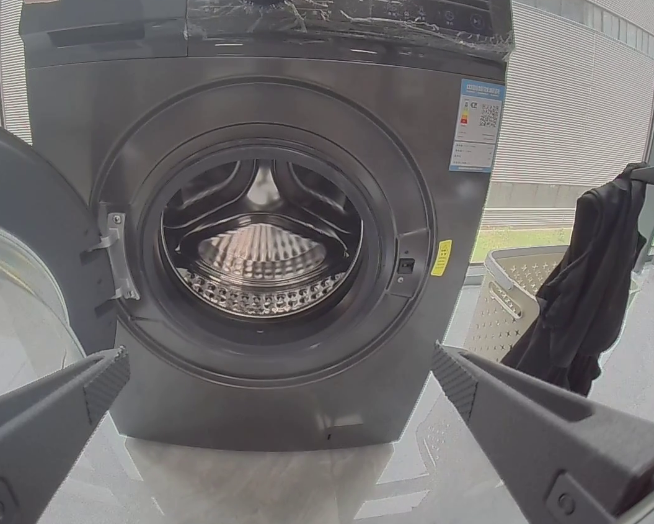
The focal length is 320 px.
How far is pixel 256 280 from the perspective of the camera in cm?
65.9

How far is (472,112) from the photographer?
349 mm

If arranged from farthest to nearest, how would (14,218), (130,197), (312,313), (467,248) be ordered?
(312,313), (467,248), (130,197), (14,218)

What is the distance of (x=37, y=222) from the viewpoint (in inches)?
9.36

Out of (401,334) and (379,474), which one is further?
(379,474)

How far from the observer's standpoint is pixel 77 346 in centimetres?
24.4

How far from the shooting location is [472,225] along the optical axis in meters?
0.431

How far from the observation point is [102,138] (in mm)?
293

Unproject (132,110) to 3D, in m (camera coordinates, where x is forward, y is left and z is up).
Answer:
(0.284, 0.210, 0.159)

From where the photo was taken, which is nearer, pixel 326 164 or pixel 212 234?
pixel 326 164

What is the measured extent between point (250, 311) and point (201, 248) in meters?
0.211

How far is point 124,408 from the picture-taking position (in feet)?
1.750

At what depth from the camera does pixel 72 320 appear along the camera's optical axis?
30.8cm

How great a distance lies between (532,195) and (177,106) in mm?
1386

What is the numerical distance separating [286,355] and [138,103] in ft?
1.328

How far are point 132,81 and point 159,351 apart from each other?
1.291 feet

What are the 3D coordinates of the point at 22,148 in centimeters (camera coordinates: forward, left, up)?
(20.4, 27.9, 9.2)

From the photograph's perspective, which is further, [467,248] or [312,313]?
[312,313]

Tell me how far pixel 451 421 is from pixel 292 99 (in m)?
0.806

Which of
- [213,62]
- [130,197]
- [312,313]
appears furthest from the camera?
[312,313]

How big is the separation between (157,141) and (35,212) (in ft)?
0.501

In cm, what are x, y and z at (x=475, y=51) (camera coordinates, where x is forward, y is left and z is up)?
(30.6, -17.9, 22.6)

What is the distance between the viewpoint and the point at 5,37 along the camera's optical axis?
1.913 ft
